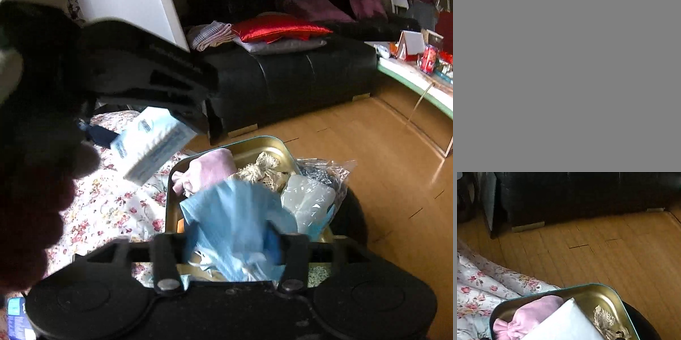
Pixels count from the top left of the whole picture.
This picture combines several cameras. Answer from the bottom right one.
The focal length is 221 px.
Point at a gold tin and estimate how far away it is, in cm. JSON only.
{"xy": [607, 293], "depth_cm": 34.0}
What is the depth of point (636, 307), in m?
0.78
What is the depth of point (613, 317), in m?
0.31
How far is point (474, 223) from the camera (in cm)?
96.6
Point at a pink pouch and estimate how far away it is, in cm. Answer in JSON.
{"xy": [522, 318], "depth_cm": 28.0}
